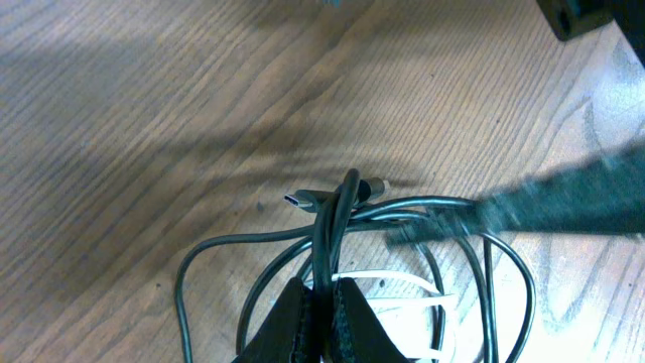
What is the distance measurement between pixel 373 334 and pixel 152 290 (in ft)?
0.607

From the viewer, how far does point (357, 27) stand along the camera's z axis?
262 mm

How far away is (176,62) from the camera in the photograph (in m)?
0.236

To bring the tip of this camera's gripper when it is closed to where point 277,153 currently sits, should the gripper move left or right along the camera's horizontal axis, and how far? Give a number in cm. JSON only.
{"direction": "left", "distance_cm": 3.2}

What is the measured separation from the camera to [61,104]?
0.219m

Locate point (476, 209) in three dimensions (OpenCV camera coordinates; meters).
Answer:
(0.036, 0.007, 0.078)

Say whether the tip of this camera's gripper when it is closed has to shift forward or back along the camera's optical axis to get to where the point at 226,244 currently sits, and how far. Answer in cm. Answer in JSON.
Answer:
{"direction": "forward", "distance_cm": 11.8}

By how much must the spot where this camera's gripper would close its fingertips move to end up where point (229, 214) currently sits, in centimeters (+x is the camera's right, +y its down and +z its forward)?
(-6.3, -1.2, 12.3)

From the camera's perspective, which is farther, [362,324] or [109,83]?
[109,83]

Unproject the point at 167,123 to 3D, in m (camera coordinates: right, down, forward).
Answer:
(-0.109, -0.040, 0.226)

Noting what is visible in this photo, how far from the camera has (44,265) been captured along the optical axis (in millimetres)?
197

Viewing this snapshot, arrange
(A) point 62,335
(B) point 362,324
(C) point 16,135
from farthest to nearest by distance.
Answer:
(C) point 16,135
(A) point 62,335
(B) point 362,324

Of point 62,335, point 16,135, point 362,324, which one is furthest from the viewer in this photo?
point 16,135

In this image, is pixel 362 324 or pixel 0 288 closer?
pixel 362 324

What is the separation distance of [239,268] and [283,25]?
184 millimetres

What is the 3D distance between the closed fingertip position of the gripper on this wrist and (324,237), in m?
0.018

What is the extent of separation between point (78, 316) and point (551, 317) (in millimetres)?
312

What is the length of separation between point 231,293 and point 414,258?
0.410 ft

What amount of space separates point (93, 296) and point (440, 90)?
280 millimetres

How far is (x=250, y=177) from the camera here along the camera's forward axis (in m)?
0.225

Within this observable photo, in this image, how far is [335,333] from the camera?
7.6 cm

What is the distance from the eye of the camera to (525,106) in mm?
267

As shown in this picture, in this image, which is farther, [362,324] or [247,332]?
[247,332]

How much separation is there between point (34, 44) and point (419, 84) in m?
0.279

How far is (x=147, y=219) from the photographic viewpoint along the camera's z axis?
0.211m

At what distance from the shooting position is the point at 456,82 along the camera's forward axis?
0.862 ft

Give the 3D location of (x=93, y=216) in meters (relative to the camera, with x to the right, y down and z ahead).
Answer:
(-0.148, 0.022, 0.207)
